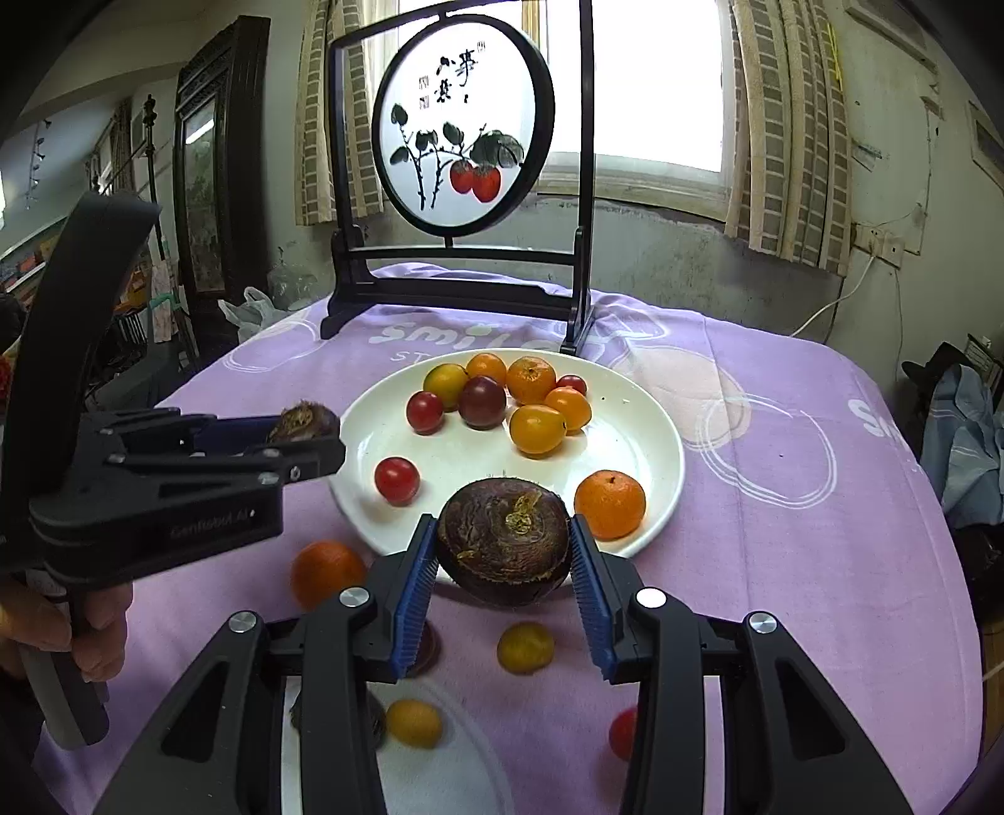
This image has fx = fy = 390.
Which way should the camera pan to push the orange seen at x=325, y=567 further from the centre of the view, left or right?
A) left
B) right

B

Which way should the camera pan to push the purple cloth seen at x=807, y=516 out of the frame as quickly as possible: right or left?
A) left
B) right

A

